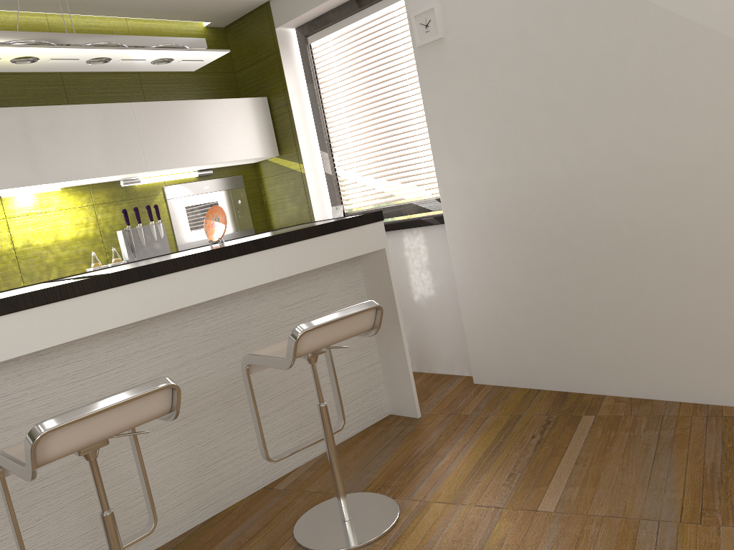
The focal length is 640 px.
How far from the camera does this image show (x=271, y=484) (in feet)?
9.72

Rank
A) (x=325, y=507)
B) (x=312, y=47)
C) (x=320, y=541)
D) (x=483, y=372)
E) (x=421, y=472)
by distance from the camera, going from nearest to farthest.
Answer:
(x=320, y=541) → (x=325, y=507) → (x=421, y=472) → (x=483, y=372) → (x=312, y=47)

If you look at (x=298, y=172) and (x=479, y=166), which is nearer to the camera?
(x=479, y=166)

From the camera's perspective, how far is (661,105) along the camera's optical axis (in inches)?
108

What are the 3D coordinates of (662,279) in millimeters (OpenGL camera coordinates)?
(1349, -21, -2900)

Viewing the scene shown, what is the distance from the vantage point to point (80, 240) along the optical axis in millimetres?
3995

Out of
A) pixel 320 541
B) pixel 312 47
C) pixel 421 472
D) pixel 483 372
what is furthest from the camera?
pixel 312 47

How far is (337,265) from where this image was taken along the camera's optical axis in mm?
3340

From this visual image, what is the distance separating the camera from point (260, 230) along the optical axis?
496 cm

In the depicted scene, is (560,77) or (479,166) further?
(479,166)

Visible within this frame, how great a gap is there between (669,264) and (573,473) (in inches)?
41.7

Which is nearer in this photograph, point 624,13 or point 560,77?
point 624,13

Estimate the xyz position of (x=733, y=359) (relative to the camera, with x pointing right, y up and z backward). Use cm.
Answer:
(160, -37, -277)

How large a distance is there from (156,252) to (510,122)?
2400 millimetres

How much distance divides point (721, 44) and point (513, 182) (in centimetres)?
110

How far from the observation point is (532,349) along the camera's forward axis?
3467mm

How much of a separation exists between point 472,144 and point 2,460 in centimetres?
261

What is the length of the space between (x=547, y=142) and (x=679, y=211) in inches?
27.7

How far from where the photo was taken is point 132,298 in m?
2.34

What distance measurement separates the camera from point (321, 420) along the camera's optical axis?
2.41m

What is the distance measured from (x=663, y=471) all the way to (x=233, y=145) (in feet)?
10.9

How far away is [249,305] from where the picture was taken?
2.94 m

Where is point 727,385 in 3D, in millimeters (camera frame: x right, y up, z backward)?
(1595, -490, -2810)
